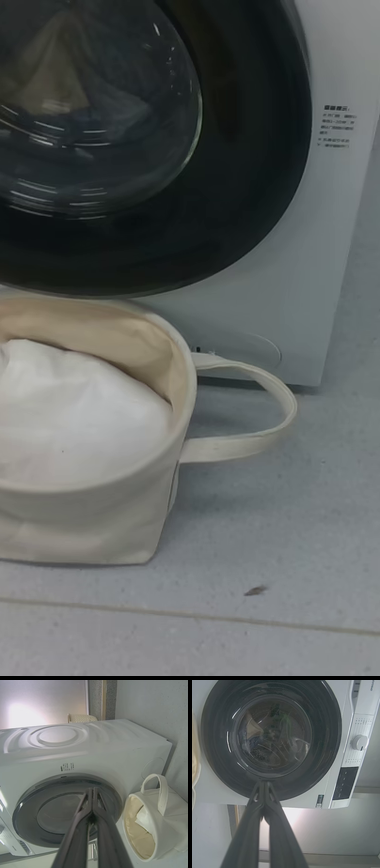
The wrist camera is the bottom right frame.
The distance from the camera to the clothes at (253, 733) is 566 millimetres.
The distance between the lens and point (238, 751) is 502 millimetres.
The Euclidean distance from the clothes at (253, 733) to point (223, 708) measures 190 millimetres.
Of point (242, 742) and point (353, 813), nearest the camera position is point (242, 742).
